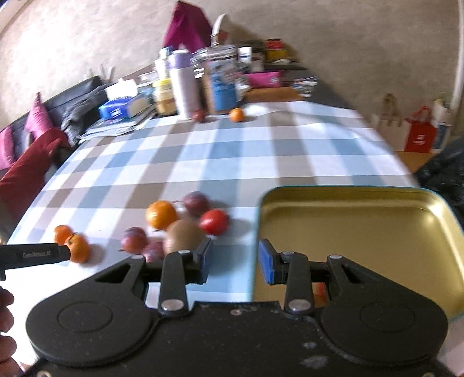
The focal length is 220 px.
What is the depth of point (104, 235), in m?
0.291
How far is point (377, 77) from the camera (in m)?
1.359
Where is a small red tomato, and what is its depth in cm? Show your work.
Position in the image: (215, 220)
Opposite edges: (199, 222), (228, 222)
Size in the image = 228 - 199 = 29 px
Actual size: about 3.7 cm
Distance from the camera = focal length * actual size / size in the image = 220 * 3.7 / 29 = 28.1 cm
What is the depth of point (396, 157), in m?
0.369
